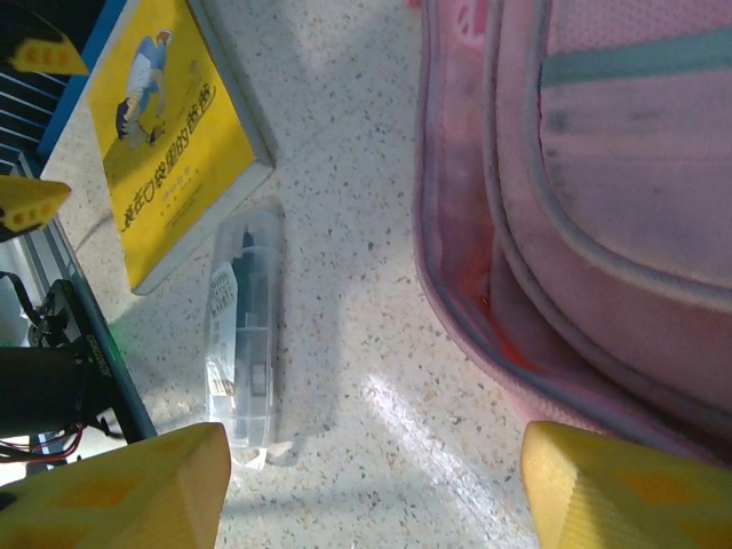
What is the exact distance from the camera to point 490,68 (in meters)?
0.151

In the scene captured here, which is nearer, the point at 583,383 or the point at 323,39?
the point at 583,383

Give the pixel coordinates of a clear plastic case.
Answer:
(243,332)

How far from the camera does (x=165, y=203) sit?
0.303m

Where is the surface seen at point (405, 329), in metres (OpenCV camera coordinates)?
(0.017, 0.023, 0.206)

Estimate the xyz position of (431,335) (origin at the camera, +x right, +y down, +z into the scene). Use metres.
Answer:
(0.028, 0.025, 0.198)

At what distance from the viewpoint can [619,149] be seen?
0.342 ft

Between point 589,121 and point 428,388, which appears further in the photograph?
point 428,388

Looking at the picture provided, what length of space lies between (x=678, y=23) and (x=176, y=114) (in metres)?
0.298

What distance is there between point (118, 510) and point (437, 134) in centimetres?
15.7

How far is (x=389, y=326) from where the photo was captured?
211 millimetres

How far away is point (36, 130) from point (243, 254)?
1.371 feet

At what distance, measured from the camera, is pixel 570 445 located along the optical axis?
77 mm

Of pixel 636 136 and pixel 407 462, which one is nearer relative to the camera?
pixel 636 136

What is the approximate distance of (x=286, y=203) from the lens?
26.0 cm

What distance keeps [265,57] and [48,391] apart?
0.877ft

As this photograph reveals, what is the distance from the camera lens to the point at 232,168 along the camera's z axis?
26.6 centimetres

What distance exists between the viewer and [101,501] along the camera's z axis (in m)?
0.064
